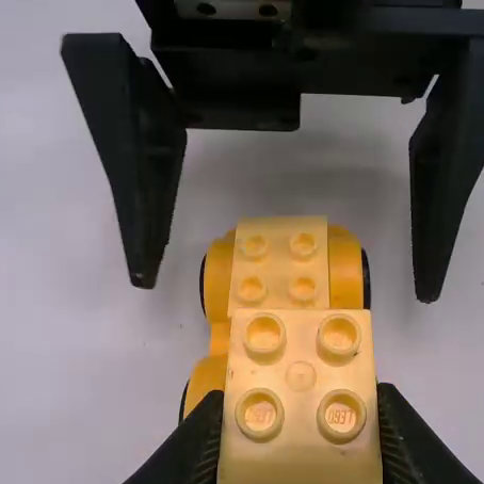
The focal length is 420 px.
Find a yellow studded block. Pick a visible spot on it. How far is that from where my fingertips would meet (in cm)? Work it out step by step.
Where the fingertips would meet: at (300, 410), depth ≈ 9.5 cm
Yellow studded block: at (300, 441), depth ≈ 8.0 cm
Ahead = object depth - fingertip depth = 8.0 - 9.5 = -1.5 cm
Right of the fingertips ≈ 0.0 cm
Down from the fingertips ≈ 0.1 cm
Distance = sqrt(ahead^2 + right^2 + down^2) = sqrt((-1.5)^2 + 0.0^2 + 0.1^2) = 1.5 cm
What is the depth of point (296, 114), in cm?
16.6
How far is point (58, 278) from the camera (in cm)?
18.3
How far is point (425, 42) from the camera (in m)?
0.12
